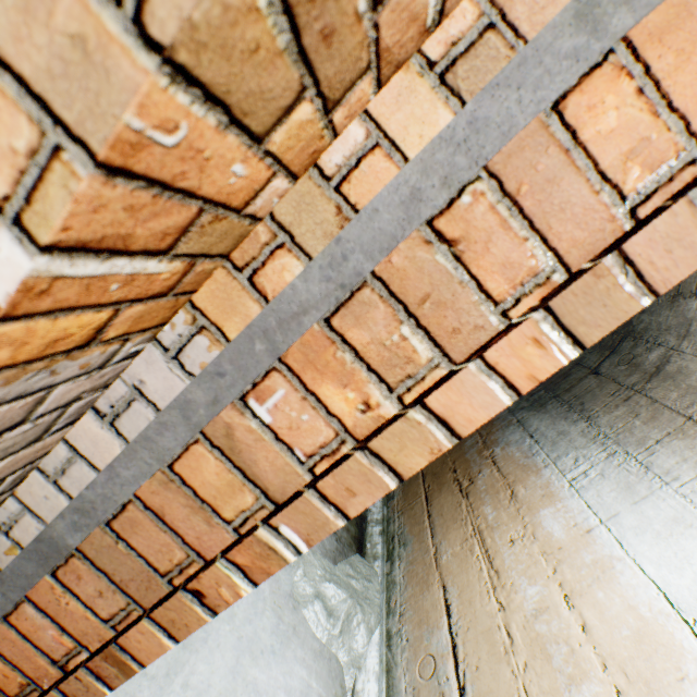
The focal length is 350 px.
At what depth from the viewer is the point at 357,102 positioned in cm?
41

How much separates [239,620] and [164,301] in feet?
6.22

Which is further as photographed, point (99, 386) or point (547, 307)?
point (99, 386)

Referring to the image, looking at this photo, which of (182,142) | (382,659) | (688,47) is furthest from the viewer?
(382,659)

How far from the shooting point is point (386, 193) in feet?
1.43

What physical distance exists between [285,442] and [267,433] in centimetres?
3

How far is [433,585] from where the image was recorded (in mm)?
2176

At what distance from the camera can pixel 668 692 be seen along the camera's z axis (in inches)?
45.3

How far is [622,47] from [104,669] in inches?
52.8

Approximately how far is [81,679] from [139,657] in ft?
0.54

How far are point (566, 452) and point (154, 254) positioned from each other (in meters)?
2.59

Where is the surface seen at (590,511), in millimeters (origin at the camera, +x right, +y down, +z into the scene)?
(1264, 850, 1818)

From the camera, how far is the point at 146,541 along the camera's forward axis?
26.1 inches

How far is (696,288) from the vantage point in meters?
2.05

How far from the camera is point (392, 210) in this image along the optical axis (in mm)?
439

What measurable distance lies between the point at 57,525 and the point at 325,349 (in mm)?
583

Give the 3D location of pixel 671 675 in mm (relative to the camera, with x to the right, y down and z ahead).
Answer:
(1088, 1102, 1174)

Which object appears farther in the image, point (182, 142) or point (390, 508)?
point (390, 508)

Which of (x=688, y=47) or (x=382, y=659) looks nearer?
(x=688, y=47)

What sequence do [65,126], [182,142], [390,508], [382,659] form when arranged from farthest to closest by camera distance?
[390,508] → [382,659] → [182,142] → [65,126]

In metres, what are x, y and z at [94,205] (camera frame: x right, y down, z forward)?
(-0.17, -0.10, 0.23)

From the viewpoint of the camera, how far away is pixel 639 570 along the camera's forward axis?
4.81ft

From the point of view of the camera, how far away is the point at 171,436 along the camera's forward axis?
1.81ft
